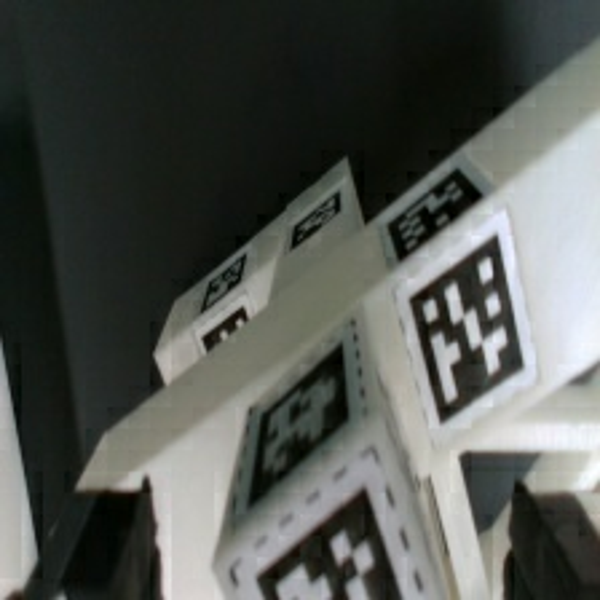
Input: Do you know how wide the square black-and-white tag at x=464, y=317 is?
(A) 1.3 centimeters (B) 2.4 centimeters
Output: (B)
Input: Which is further into the scene, the square black-and-white tag at x=464, y=317 or the tagged block at x=322, y=499?
(A) the square black-and-white tag (B) the tagged block
Output: (A)
